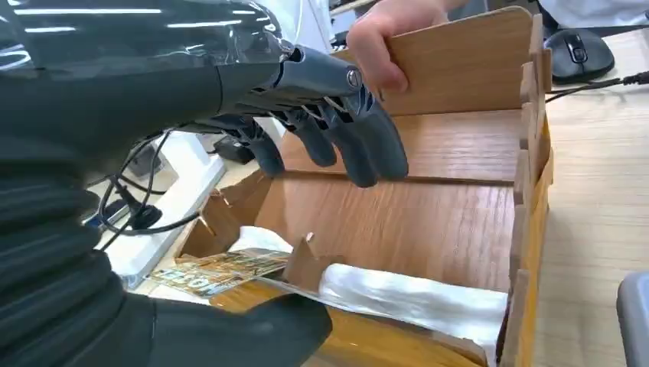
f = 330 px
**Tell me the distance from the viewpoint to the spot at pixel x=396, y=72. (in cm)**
22.9cm.

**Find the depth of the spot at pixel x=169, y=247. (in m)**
0.366m.

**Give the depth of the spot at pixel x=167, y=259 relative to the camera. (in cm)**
34.8cm.

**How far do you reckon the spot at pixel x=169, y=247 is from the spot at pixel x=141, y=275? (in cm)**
4.6cm.

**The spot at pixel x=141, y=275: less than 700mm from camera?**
Yep.

